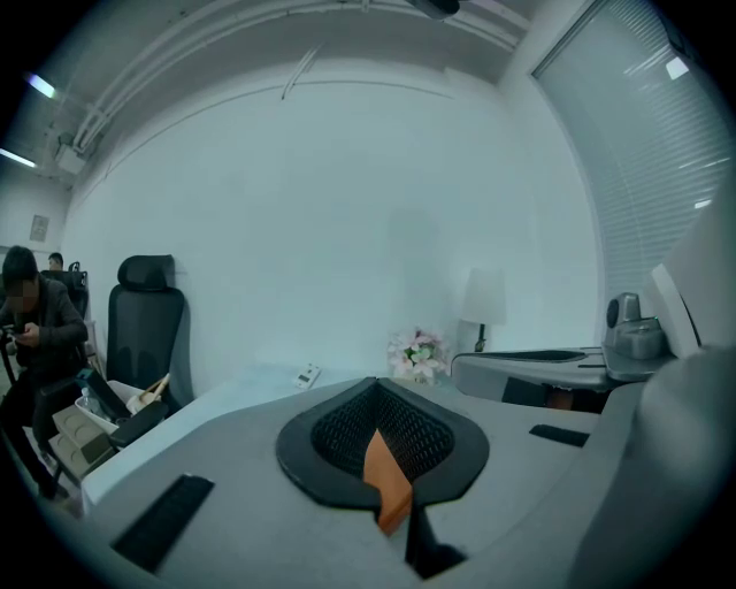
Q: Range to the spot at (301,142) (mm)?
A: About 543 mm.
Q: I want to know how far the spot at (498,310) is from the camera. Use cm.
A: About 46.3 cm.
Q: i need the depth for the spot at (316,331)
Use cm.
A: About 55.8 cm.
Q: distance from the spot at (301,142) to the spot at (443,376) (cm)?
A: About 104.7 cm.
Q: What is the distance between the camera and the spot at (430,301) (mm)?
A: About 578 mm.
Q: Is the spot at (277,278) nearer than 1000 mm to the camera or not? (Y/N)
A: Y.
